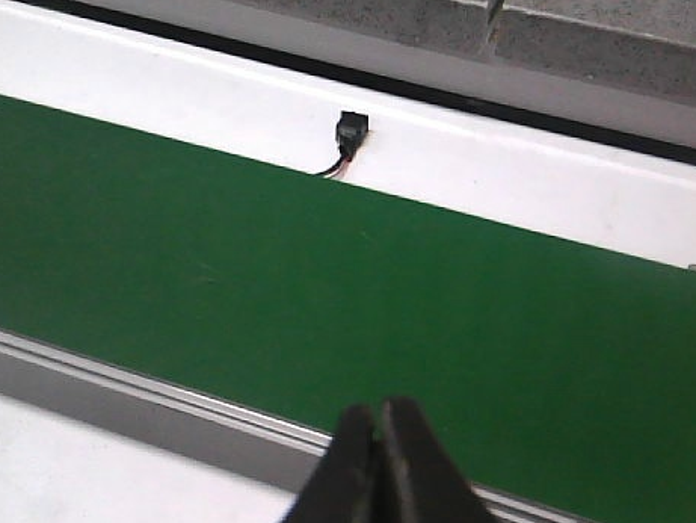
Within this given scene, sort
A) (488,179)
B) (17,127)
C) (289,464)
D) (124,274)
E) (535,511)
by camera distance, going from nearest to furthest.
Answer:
(535,511) < (289,464) < (124,274) < (17,127) < (488,179)

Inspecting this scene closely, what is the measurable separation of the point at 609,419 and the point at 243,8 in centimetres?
41.8

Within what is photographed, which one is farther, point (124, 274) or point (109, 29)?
point (109, 29)

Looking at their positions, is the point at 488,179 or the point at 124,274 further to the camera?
the point at 488,179

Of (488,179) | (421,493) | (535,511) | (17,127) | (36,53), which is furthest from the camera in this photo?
(36,53)

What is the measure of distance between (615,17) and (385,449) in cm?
45.6

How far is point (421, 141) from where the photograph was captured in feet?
1.782

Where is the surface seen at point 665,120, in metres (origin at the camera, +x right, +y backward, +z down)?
(0.222, -0.515, -0.099)

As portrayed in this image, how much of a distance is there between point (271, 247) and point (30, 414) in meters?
0.155

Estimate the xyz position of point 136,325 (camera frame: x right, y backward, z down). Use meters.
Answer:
(-0.099, -0.353, 0.030)

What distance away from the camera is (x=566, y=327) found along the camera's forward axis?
0.352 metres

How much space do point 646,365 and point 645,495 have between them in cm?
6.4

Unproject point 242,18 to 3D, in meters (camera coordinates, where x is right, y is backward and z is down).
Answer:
(-0.083, -0.589, -0.191)

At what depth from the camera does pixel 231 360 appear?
1.118 feet

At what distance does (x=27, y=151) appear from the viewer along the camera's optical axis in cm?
43.3

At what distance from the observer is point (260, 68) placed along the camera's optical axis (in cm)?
60.1

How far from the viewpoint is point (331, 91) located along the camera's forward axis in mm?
582

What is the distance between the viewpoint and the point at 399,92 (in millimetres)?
578

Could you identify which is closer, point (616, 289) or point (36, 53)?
point (616, 289)

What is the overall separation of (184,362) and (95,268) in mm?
76

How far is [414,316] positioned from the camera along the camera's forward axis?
1.169 ft

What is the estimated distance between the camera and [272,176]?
16.47 inches
